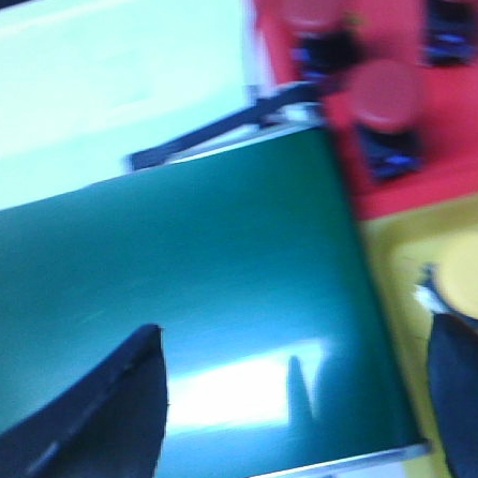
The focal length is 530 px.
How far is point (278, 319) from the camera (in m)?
0.239
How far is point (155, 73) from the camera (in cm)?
37.0
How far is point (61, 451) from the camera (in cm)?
6.9
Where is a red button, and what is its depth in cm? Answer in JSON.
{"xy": [386, 86], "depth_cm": 25.5}
